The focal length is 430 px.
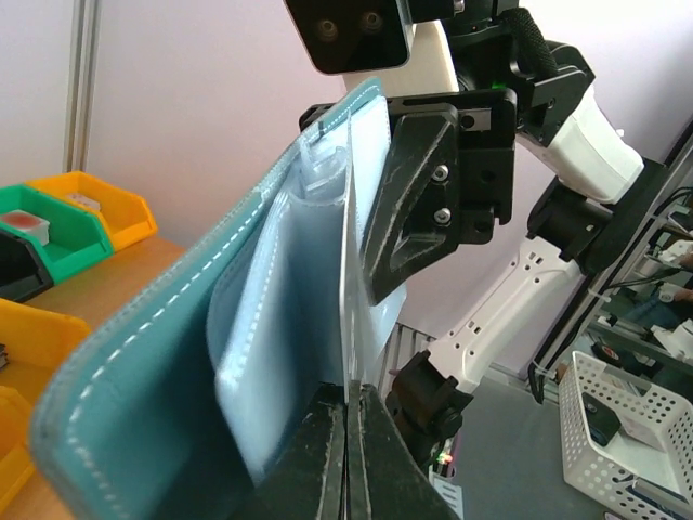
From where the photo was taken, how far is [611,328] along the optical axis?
114.7 cm

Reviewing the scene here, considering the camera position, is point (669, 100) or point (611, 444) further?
point (611, 444)

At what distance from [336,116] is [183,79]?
2.425 feet

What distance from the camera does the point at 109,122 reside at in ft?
2.666

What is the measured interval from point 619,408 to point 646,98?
21.96 inches

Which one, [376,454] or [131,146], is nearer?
[376,454]

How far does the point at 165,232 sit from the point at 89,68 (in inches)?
12.90

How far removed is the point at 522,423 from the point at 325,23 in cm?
73.1

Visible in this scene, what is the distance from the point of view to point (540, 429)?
0.712 metres

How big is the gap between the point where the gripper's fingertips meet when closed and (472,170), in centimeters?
14.0

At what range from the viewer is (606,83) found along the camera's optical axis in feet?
2.045

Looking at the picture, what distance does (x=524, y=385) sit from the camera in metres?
0.809

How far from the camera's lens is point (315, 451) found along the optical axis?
0.063 meters

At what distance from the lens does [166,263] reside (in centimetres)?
76.4

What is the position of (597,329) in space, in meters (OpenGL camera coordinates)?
(0.693, -0.199, -1.147)

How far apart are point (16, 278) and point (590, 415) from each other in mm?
939

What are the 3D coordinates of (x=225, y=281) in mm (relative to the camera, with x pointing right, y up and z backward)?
(-21, -4, -76)

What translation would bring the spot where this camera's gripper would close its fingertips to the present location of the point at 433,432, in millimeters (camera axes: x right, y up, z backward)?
(107, -175, -406)

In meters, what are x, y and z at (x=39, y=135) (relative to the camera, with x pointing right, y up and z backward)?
(-0.548, 0.218, -0.758)

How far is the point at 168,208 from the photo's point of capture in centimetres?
85.4

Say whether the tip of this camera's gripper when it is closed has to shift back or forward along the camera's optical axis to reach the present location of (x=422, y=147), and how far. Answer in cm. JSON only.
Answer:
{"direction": "forward", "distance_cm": 6.8}

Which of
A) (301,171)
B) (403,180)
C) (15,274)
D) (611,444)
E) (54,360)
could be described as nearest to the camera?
(301,171)

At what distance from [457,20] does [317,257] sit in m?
0.190

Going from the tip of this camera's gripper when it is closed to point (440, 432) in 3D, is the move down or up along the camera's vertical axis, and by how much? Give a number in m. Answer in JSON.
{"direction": "down", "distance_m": 0.174}

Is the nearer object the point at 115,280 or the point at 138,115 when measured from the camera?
the point at 115,280

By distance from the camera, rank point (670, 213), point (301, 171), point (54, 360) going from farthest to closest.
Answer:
point (670, 213) > point (54, 360) > point (301, 171)

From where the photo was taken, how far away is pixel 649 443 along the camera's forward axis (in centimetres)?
75.0
